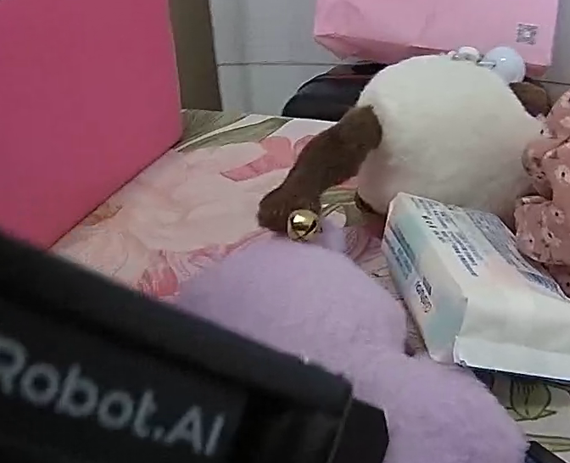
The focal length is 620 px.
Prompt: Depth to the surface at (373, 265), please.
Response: 23.5 cm

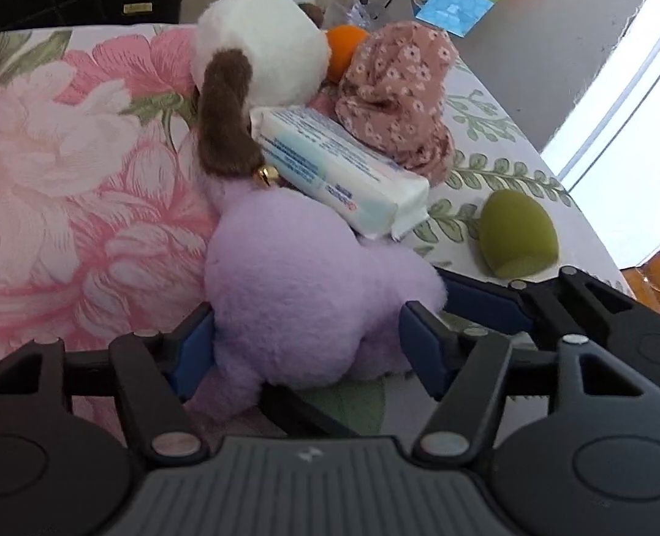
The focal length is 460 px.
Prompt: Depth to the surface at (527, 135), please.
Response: 66.1 cm

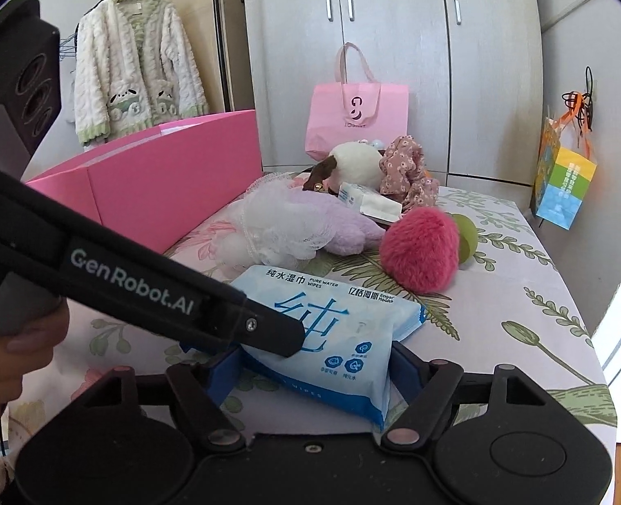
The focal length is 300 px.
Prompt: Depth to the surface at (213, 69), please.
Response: 110.8 cm

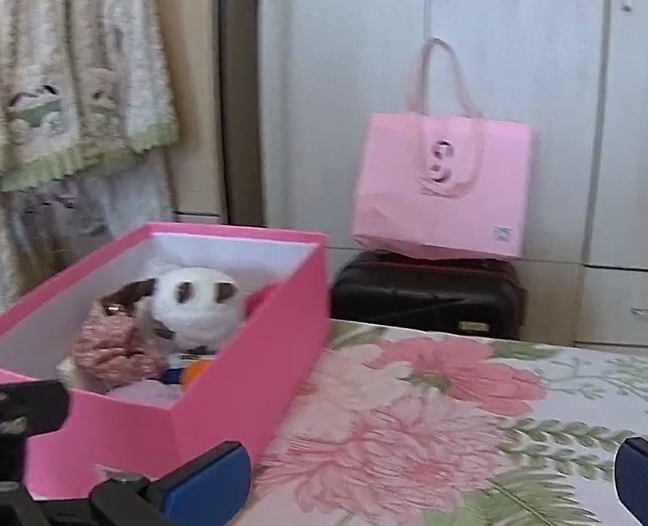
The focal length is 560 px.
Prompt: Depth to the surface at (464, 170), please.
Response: 101.4 cm

